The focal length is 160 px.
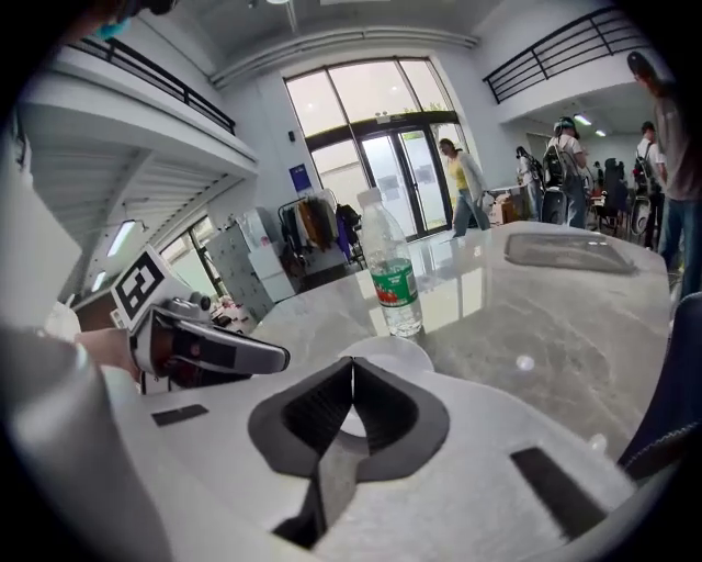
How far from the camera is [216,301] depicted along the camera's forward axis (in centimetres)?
360.1

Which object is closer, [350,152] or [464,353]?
[464,353]

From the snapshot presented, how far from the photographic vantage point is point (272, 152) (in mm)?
2530

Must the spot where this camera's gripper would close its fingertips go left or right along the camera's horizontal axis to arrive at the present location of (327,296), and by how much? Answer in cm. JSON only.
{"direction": "left", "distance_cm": 7.4}

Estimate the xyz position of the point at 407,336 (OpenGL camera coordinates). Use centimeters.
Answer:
(9.4, -10.2, -26.5)

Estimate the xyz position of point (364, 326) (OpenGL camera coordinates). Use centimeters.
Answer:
(2.6, -10.3, -33.1)

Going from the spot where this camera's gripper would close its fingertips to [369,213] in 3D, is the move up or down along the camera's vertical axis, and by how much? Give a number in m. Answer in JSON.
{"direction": "up", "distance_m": 0.139}

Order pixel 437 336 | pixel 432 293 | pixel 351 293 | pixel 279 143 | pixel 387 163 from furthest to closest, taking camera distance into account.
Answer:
pixel 387 163, pixel 279 143, pixel 351 293, pixel 432 293, pixel 437 336

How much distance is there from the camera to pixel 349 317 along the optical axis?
38.3 cm

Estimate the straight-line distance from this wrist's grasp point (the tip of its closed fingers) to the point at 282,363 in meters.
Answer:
0.070

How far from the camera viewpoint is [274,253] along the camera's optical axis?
267.2 centimetres

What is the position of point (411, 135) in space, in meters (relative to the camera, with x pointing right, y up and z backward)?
(1.291, 3.048, -2.826)

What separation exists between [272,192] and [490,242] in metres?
3.398

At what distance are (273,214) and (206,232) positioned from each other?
1.865 metres

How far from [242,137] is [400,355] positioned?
166.46 inches

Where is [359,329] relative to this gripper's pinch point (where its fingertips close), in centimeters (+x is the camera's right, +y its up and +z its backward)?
(2.1, -5.6, -22.1)

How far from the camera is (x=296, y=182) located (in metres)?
2.760

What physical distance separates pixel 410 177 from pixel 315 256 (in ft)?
8.608

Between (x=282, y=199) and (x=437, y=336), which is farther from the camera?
(x=282, y=199)

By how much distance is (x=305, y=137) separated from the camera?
267.7 cm

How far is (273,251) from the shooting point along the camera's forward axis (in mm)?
2653

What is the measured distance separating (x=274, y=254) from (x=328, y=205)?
4.055ft

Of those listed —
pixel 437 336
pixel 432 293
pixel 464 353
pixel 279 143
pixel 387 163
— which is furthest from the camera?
pixel 387 163

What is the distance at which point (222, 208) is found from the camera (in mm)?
2790

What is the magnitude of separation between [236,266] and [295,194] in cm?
174.6

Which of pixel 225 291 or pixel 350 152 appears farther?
pixel 225 291

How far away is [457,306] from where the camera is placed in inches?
11.02
